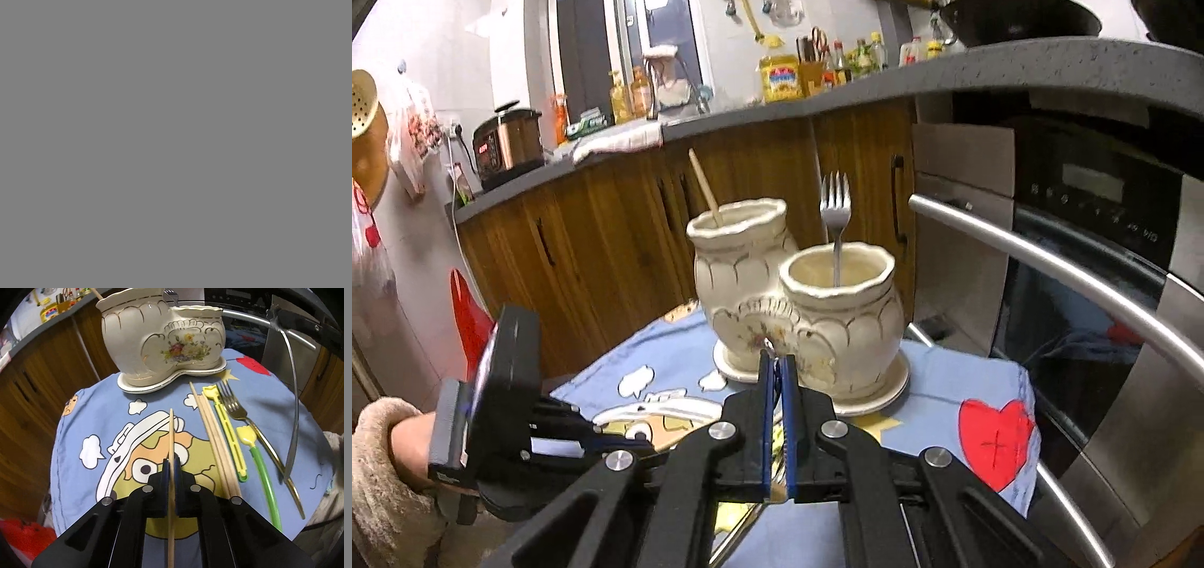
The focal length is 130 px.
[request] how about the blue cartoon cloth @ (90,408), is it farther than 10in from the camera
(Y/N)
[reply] N
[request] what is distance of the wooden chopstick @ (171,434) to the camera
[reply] 5.8in
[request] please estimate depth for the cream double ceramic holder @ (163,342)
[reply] 4.9in
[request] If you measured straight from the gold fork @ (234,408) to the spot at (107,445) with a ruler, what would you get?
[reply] 6.6in
